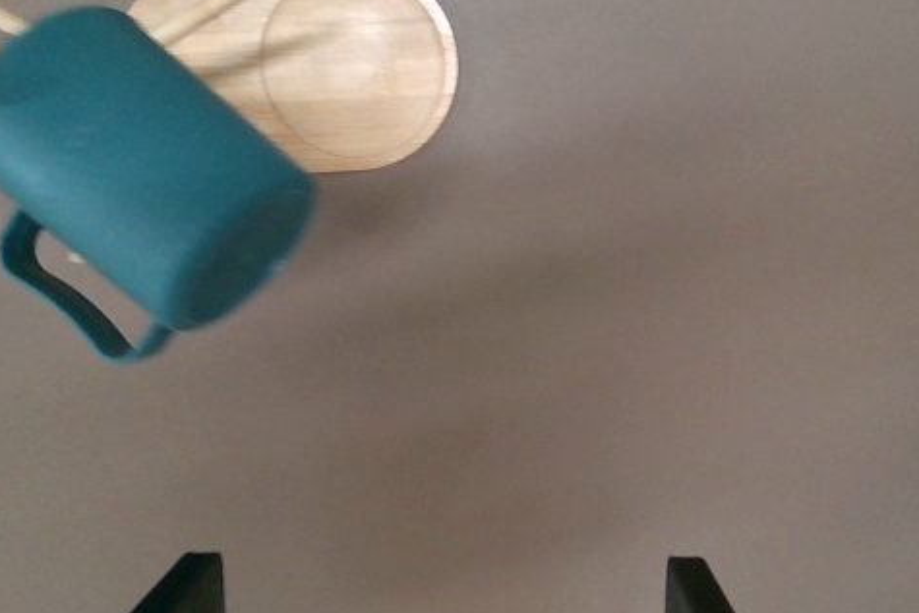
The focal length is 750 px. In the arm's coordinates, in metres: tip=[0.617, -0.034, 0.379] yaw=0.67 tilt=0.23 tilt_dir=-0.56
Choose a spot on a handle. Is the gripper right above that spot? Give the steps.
Handle: at (18, 244)
Spot straight below the gripper: (435, 210)
Offset right in the image ≈ -0.177 m
Offset up in the image ≈ 0.034 m, ignoring height (the point only appears below the landing spot because of the viewpoint)
Image right, in the arm's axes = (cos(yaw), sin(yaw)) = (cos(0.67), sin(0.67)) = (0.784, 0.621)
Image up, in the arm's axes = (-sin(yaw), cos(yaw)) = (-0.621, 0.784)
Move = offset right · image right + offset up · image up = -0.177 · (0.784, 0.621) + 0.034 · (-0.621, 0.784) = (-0.160, -0.083) m
Target = tip + move = (0.617, -0.034) + (-0.160, -0.083) = (0.457, -0.117) m
Length of the move = √((-0.160)² + (-0.083)²) = 0.180 m
Lined up (within 0.02 m)? 0.180 ≥ 0.02, so no
